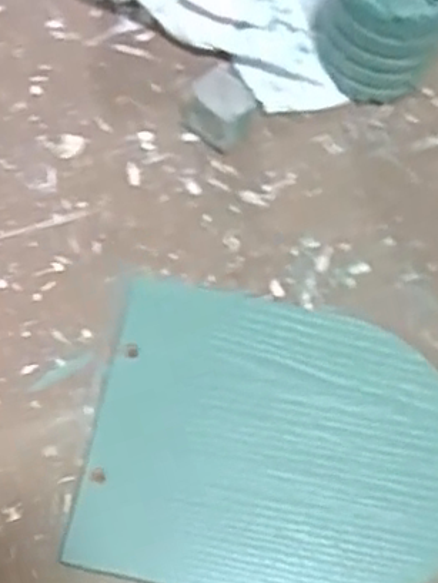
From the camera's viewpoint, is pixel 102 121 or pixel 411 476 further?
pixel 102 121

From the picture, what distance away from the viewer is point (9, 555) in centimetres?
35.4

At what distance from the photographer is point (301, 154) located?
46.6 cm

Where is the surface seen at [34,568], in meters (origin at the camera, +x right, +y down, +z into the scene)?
(-0.083, 0.124, 0.352)

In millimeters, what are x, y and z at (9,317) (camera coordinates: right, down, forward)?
(-106, 13, 411)

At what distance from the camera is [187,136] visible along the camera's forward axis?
467 millimetres

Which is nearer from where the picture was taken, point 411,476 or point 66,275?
point 411,476

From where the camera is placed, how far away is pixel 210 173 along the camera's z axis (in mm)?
457

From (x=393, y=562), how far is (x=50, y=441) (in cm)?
16.6

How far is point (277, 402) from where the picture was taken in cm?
39.0

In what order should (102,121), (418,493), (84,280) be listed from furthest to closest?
(102,121), (84,280), (418,493)

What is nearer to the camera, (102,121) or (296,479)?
(296,479)

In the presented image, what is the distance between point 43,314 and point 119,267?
0.046 metres

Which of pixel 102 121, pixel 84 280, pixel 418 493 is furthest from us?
pixel 102 121

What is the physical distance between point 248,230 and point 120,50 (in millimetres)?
137

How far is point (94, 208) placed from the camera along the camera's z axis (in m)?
0.444

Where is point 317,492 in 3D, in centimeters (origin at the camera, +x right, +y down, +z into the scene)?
(4.5, 9.1, 36.9)

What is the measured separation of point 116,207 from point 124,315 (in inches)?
2.60

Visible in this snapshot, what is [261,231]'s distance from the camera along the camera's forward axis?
0.443 m

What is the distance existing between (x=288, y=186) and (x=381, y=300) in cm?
8.0

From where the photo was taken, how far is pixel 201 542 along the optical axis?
357mm

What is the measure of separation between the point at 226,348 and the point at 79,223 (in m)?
0.107

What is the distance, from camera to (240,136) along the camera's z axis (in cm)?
46.5
